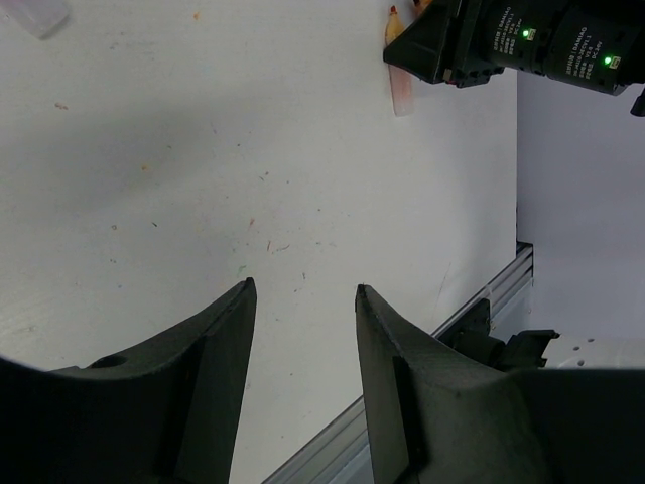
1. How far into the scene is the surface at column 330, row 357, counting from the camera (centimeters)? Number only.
41.3
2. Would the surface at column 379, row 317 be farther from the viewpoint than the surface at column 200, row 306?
nope
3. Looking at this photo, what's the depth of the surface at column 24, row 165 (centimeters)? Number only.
21.6
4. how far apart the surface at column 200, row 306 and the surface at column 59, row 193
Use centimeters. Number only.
12.3
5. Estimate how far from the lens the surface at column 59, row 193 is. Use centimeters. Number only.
23.0
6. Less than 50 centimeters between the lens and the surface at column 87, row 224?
yep
